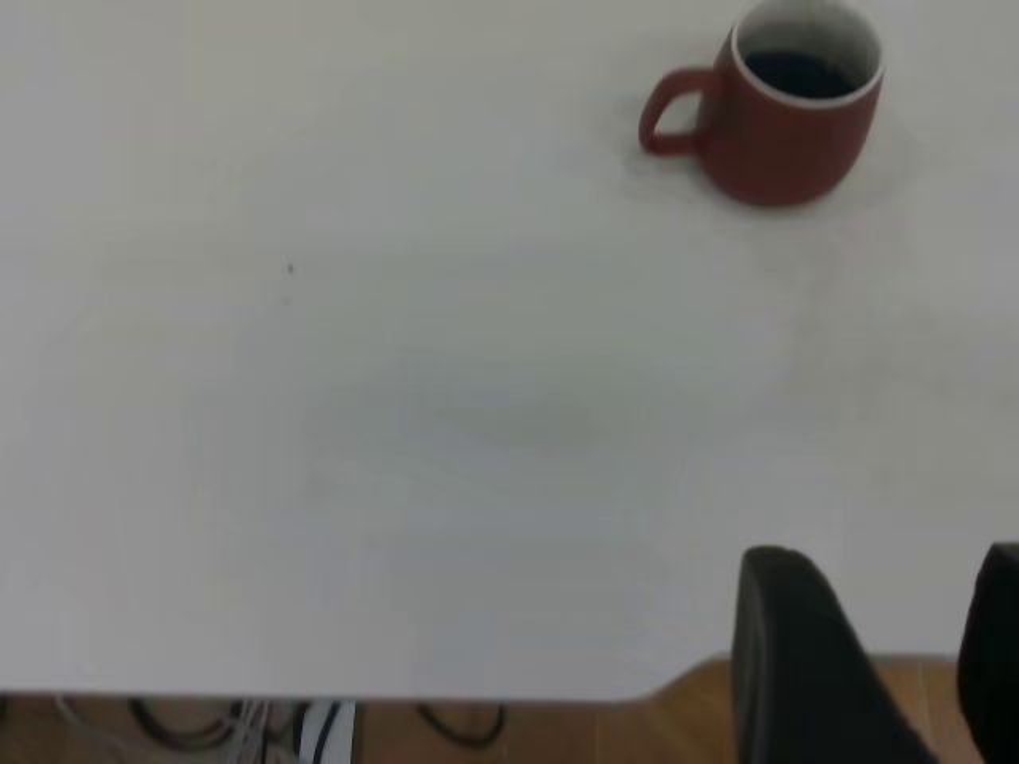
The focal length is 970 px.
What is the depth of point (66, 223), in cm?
56.5
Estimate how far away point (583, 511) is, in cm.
48.9
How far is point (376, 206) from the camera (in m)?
0.570
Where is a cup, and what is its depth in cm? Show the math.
Pixel: (790, 104)
Endpoints: (716, 61), (864, 142)
Apparent size = √((864 − 716)² + (142 − 61)²) = 169 px
Physical size ≈ 9.4 cm
Distance from the camera = focal length × physical size ÷ apparent size = 970 × 9.4 ÷ 169 = 54.0 cm
